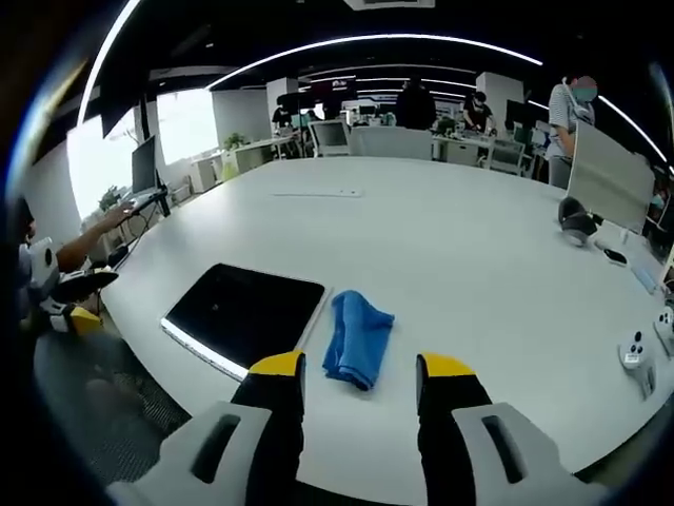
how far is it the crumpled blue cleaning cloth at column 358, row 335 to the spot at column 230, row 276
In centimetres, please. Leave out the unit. 24.7
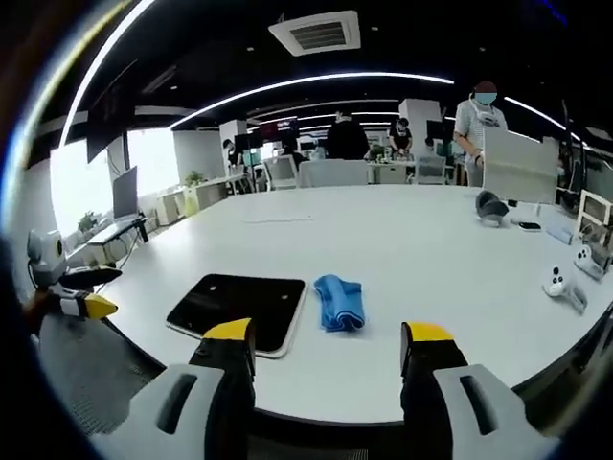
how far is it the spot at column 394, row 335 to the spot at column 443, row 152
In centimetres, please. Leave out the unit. 427.4
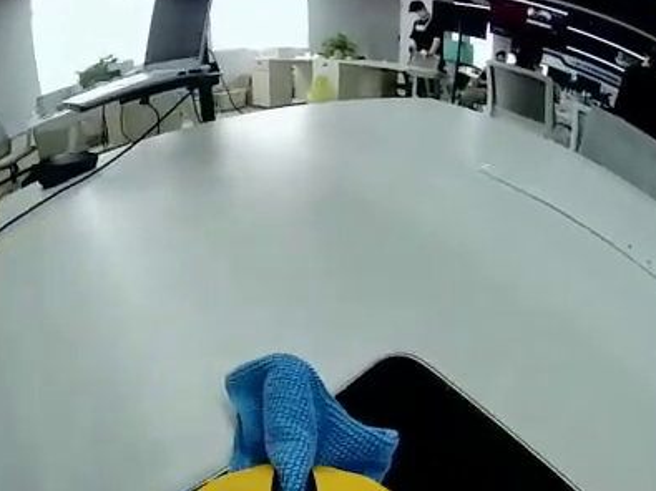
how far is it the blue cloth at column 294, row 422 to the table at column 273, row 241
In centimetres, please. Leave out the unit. 16.9
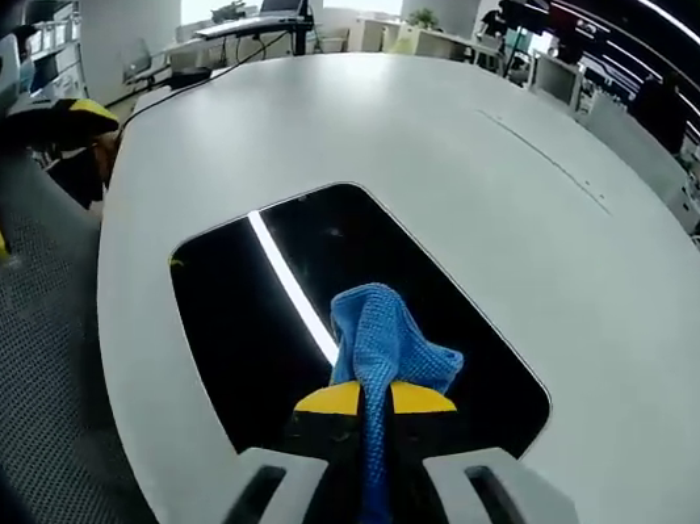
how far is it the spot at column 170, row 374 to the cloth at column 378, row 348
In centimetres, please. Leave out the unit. 11.6
